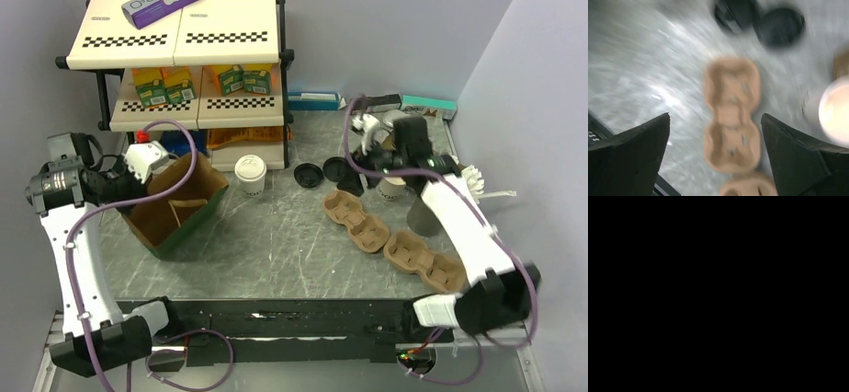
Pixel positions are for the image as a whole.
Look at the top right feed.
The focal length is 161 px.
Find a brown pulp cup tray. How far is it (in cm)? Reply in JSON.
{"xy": [730, 114], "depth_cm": 29.8}
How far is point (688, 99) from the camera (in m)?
0.345
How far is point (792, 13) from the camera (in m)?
0.307
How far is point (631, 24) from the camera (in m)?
0.357
